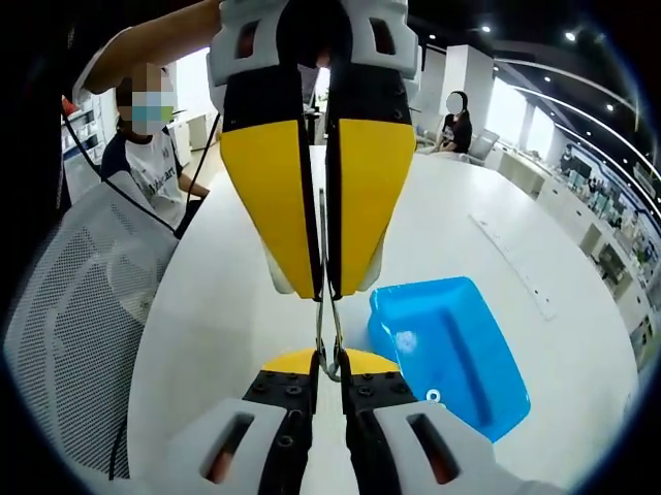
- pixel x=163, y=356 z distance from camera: 16.0cm
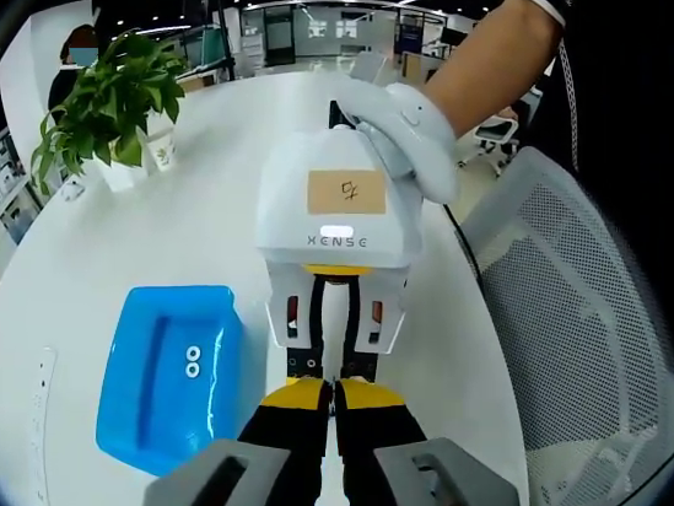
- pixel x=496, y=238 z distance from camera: 29.6cm
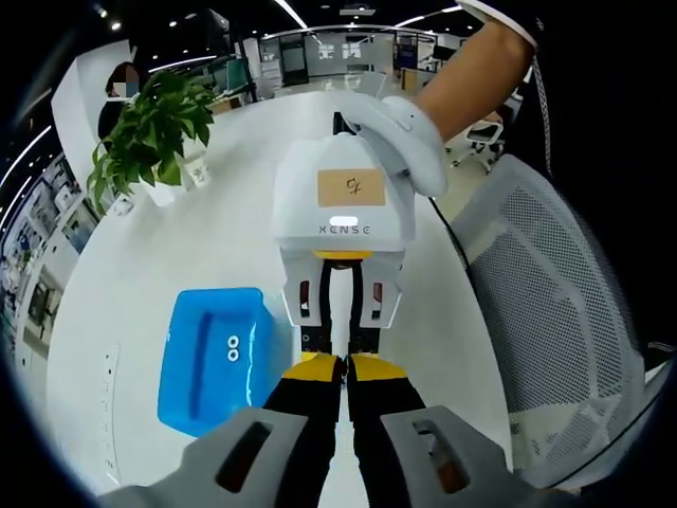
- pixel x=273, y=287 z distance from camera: 28.6cm
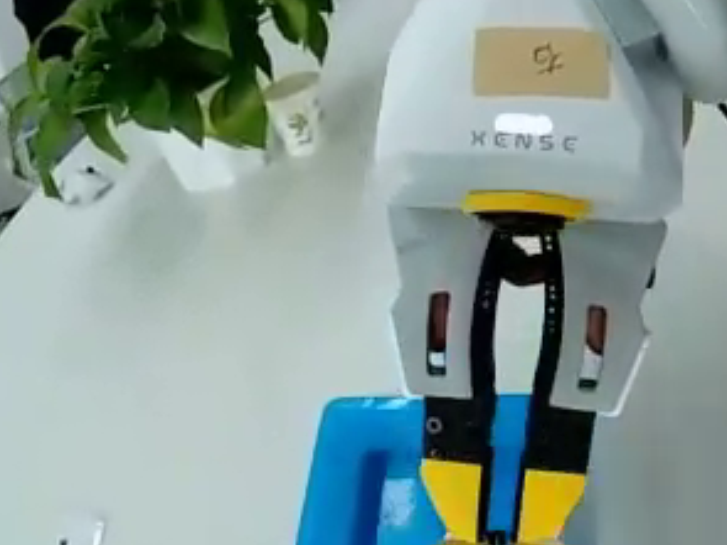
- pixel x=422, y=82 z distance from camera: 9.5cm
